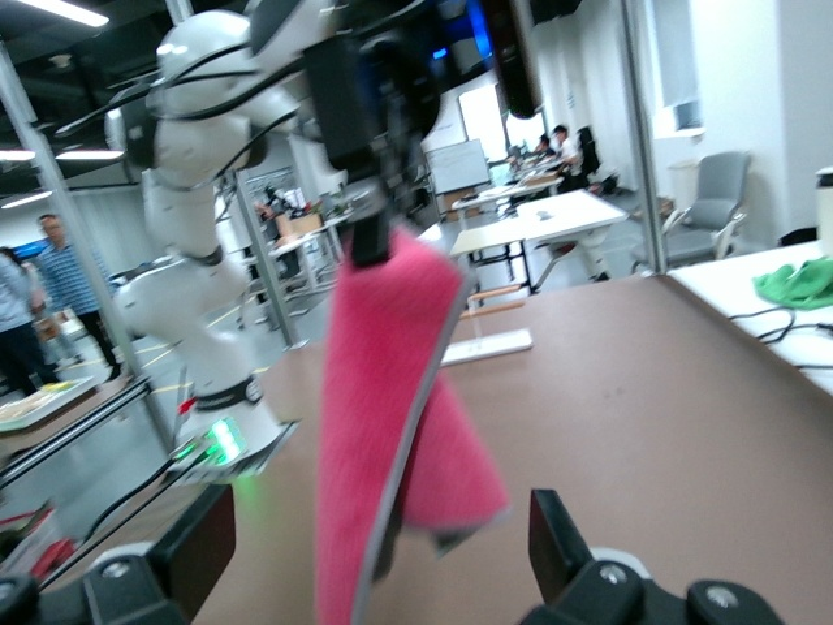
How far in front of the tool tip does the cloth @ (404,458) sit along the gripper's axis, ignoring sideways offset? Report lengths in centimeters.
7.0 centimeters.
